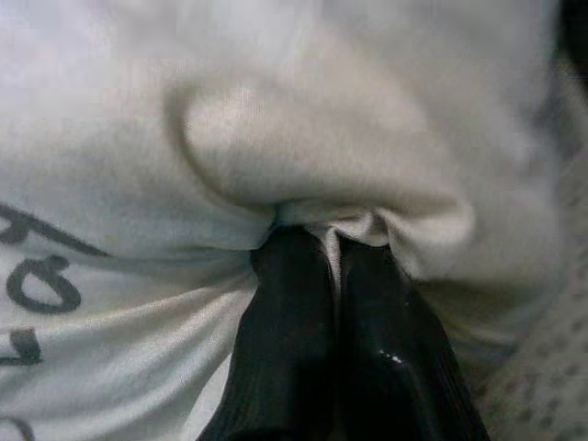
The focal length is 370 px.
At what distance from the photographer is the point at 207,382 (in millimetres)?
93

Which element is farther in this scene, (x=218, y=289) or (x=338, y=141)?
(x=218, y=289)

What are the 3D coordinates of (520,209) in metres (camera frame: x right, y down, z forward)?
(0.048, -0.002, 0.080)

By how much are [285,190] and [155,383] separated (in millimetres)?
59

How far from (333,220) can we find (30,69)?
0.211 ft

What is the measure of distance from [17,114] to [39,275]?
36mm

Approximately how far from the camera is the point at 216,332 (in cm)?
9.0

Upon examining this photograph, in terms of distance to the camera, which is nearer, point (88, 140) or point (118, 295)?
point (88, 140)

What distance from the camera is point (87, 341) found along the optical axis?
8.6 centimetres

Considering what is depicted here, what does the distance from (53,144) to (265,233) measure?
4.1 centimetres

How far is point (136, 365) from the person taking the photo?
8.9cm

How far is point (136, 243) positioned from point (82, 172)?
18mm

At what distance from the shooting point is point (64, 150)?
0.064 metres

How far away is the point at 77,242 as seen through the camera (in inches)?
3.02

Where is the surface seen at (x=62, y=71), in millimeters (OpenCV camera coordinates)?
(-42, -27, 68)

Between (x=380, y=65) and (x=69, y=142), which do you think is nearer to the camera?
(x=69, y=142)

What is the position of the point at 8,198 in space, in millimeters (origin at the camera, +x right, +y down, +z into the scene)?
(-54, -4, 70)

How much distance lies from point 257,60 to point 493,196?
56 mm

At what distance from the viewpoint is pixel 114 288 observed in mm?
83

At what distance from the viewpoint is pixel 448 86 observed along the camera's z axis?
0.090 meters

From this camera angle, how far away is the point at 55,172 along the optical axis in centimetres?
6.5
